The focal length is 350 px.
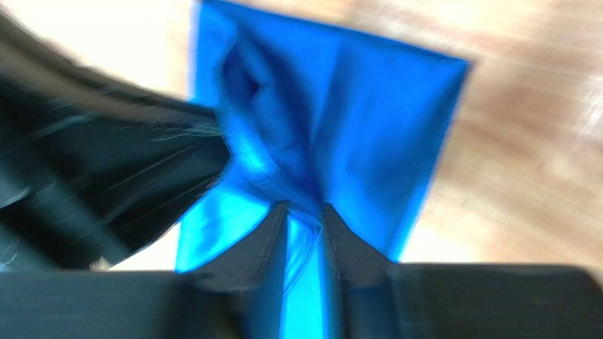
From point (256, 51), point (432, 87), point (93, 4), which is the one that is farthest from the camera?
point (93, 4)

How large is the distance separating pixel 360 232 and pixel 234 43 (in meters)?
0.114

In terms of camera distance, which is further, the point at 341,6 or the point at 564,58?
the point at 341,6

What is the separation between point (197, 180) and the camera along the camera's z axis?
0.520ft

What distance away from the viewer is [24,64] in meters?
0.097

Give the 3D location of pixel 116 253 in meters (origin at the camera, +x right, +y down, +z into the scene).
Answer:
(-0.074, 0.034, 0.139)

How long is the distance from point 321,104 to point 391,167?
44 millimetres

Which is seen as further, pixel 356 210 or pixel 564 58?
pixel 356 210

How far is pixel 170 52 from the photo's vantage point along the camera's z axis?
21.8 centimetres

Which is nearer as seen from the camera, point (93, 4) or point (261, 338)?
point (261, 338)

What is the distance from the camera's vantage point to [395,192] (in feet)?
0.540

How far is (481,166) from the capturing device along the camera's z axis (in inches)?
5.76

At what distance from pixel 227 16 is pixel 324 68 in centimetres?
6.1

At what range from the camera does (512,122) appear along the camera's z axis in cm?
13.4

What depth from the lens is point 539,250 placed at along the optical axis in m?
0.146

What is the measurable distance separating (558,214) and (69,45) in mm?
336

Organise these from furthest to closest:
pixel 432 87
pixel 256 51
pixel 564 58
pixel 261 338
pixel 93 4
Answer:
pixel 93 4 → pixel 256 51 → pixel 432 87 → pixel 564 58 → pixel 261 338

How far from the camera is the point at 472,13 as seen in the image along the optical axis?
0.128 meters

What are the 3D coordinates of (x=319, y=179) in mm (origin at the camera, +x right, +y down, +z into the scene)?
(9, 5, 179)

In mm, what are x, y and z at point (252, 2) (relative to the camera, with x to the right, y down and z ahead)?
(-25, -84, 175)

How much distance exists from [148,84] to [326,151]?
0.474 feet

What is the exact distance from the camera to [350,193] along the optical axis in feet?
0.575

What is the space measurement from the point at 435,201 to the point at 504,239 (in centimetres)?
3.3
